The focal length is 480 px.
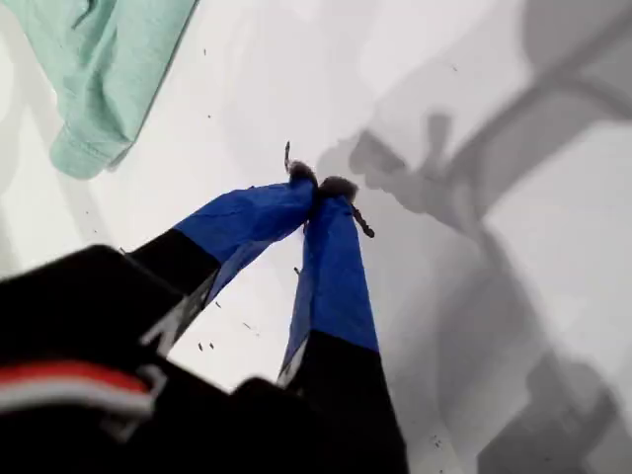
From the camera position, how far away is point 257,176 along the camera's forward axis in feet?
0.63

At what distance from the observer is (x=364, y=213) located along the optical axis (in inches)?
6.31

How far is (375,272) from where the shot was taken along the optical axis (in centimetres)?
16.2
